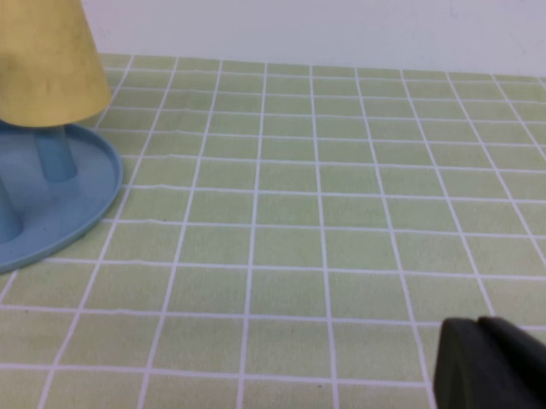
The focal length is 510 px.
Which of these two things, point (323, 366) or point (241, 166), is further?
point (241, 166)

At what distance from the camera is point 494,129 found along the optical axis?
19.85 inches

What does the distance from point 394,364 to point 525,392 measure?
228 millimetres

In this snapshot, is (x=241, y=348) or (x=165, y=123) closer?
(x=241, y=348)

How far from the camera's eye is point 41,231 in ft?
1.208

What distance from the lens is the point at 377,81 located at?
1.871 ft

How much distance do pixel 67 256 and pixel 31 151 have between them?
0.438 ft

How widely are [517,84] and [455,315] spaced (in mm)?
353

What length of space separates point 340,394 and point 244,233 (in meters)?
0.140

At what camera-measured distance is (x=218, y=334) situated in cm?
31.2

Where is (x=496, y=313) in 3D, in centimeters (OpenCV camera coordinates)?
(14.7, 6.5, 33.5)

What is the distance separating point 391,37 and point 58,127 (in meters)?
0.367

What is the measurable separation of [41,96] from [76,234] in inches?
3.75

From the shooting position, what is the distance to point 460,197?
0.425m

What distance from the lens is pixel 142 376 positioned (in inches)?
11.34

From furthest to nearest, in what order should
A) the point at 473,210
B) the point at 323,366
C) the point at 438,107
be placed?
the point at 438,107 → the point at 473,210 → the point at 323,366

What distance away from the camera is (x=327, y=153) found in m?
0.465

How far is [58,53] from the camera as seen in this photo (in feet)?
1.104

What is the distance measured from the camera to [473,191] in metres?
0.431

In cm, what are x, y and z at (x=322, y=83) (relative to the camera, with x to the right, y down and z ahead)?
(6.1, -14.1, 56.3)

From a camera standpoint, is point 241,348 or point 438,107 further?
point 438,107

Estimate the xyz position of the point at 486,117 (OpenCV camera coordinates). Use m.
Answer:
(0.220, -0.095, 0.520)

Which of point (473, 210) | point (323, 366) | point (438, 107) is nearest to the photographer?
point (323, 366)
